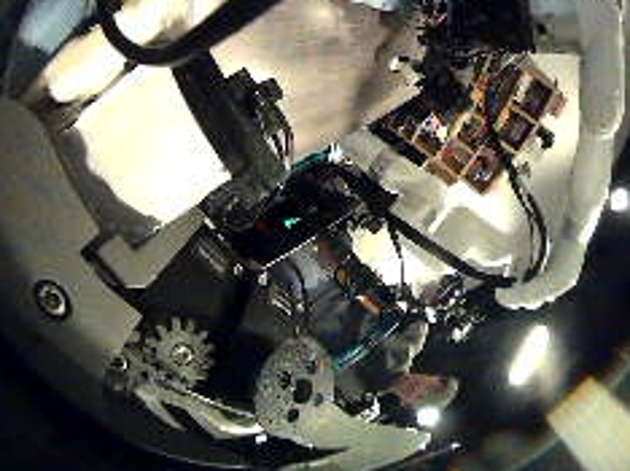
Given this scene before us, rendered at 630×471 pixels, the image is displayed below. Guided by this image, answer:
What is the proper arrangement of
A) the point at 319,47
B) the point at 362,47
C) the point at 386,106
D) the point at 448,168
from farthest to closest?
the point at 448,168
the point at 386,106
the point at 362,47
the point at 319,47

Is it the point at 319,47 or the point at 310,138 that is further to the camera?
the point at 310,138

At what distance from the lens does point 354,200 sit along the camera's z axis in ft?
1.913

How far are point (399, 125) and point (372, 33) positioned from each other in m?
2.538

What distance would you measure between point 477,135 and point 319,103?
246.9 centimetres

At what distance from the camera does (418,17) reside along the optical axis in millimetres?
192

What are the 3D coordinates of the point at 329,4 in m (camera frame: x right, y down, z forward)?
(0.022, -0.220, 0.110)

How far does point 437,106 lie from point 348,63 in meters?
0.143

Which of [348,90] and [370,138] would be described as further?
[370,138]

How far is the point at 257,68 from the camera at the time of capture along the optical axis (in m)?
0.143

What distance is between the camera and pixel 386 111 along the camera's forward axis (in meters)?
0.394

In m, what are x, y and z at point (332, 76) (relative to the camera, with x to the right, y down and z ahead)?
(0.027, -0.198, 0.208)

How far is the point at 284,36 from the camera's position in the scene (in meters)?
0.124

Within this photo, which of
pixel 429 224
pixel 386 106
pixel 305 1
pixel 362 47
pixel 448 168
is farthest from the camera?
pixel 448 168

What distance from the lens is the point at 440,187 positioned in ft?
1.465

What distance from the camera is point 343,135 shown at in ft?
1.178

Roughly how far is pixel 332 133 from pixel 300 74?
0.515ft

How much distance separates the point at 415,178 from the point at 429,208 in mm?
77

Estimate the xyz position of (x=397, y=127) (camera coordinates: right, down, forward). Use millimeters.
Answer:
(1105, -1262, 2302)

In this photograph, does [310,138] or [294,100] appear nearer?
[294,100]

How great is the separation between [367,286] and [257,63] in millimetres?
876

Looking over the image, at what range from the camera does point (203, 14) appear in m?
0.072

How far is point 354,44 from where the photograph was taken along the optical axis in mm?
178
